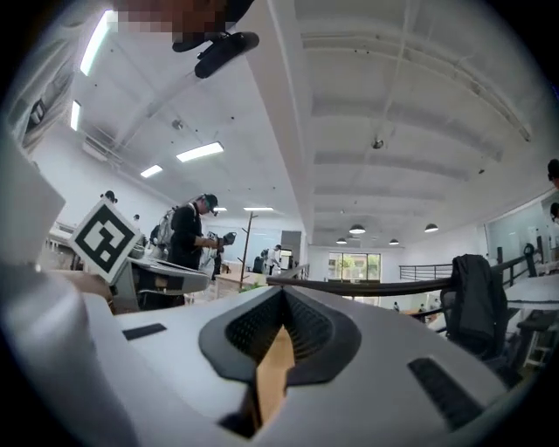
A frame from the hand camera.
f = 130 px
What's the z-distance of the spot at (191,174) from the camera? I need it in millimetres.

4233 mm.

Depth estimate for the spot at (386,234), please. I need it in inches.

241.5 in.

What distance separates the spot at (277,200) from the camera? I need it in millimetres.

5845 mm.

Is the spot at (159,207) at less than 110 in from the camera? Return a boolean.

False

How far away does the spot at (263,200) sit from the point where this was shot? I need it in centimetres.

601.7 cm.

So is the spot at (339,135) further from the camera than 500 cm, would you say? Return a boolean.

False

